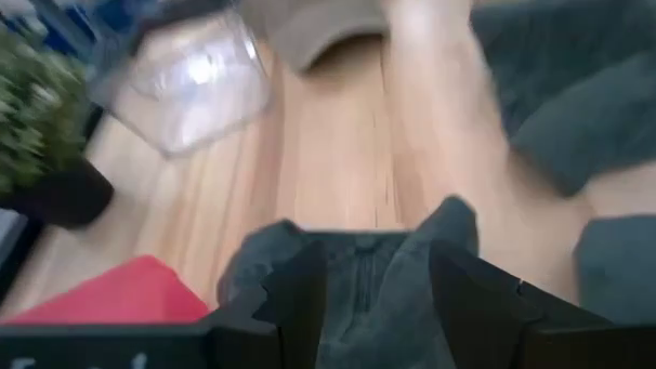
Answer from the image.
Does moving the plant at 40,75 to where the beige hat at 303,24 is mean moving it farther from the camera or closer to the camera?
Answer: farther
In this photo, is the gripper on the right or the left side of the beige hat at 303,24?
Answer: right
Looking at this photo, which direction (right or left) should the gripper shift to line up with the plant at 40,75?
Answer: left
